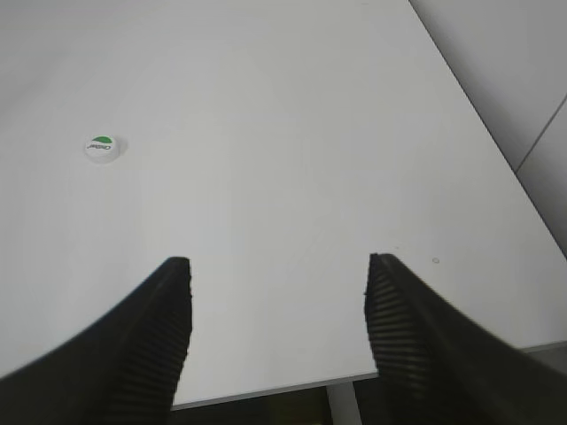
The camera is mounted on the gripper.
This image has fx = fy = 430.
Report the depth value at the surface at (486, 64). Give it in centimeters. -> 52.0 cm
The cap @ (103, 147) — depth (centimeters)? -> 45.8 cm
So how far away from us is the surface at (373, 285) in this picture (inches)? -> 4.4 in
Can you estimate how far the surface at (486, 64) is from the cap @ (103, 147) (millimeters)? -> 447 mm
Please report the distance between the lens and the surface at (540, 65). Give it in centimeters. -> 43.7 cm
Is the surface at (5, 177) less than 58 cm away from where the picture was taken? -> Yes
